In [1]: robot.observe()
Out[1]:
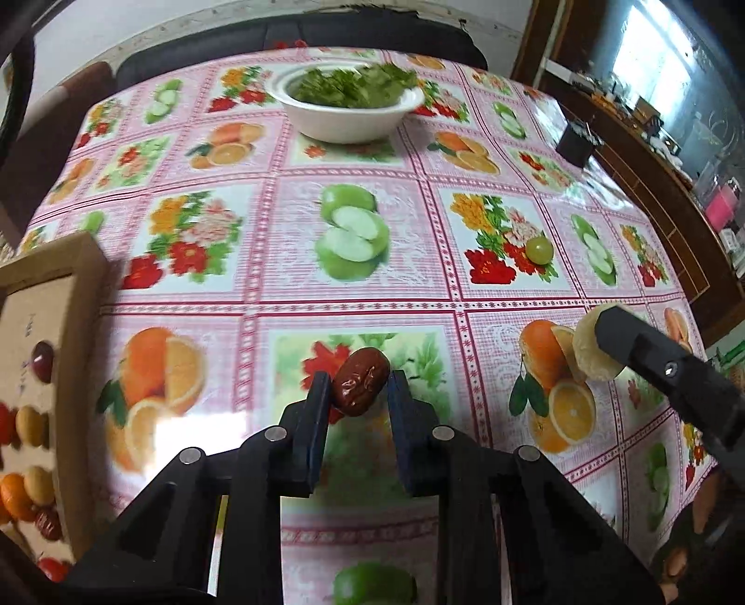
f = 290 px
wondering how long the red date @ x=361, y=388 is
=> 32mm.
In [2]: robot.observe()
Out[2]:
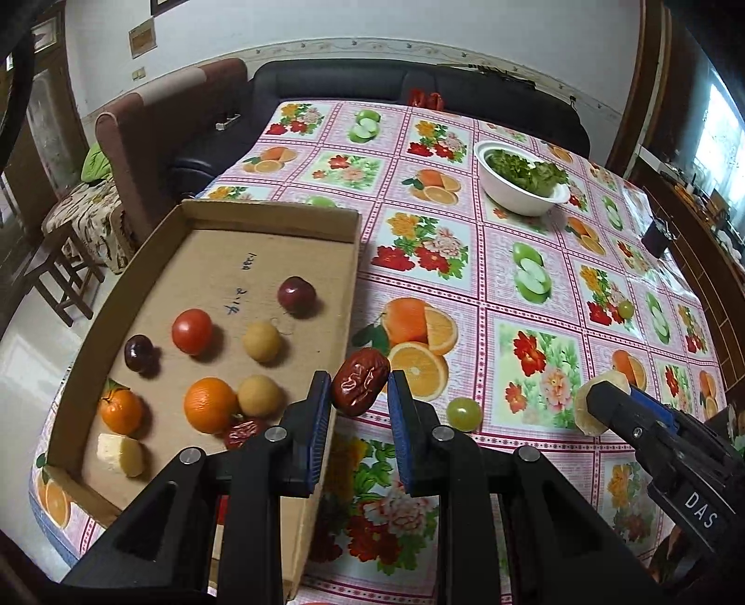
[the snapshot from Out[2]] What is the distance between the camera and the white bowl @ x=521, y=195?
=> 284mm.
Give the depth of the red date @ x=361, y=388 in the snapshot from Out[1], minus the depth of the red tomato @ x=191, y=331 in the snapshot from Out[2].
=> -65mm.
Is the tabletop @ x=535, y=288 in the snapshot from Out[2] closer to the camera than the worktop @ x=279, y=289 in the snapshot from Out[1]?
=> No.
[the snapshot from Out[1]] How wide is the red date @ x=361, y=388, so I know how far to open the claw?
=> 19mm.
